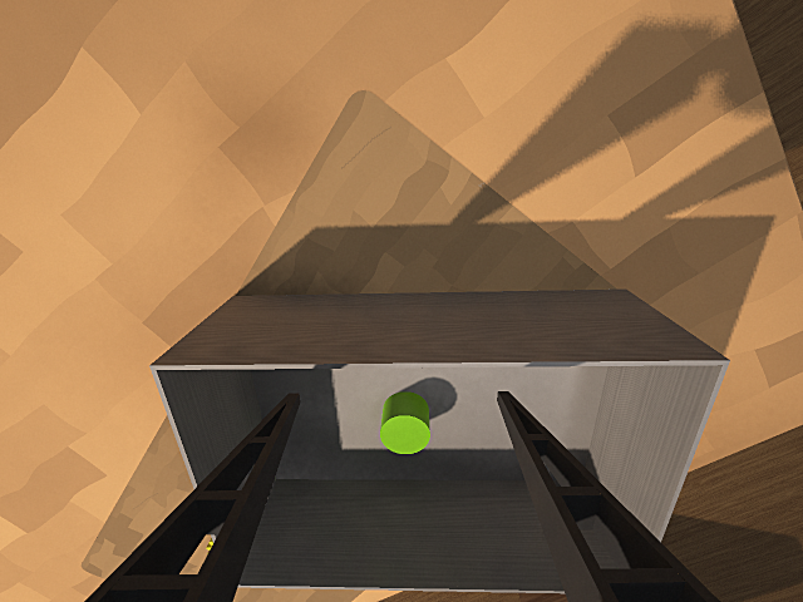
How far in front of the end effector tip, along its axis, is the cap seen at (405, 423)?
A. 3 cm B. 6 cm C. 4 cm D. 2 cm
B. 6 cm
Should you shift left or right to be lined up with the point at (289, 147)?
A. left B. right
A. left
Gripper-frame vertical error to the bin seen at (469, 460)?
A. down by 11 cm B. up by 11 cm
A. down by 11 cm
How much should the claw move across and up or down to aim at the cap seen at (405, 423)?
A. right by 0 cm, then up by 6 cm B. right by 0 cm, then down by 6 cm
B. right by 0 cm, then down by 6 cm
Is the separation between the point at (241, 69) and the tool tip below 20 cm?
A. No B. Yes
B. Yes
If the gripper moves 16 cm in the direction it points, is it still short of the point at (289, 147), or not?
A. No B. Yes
A. No
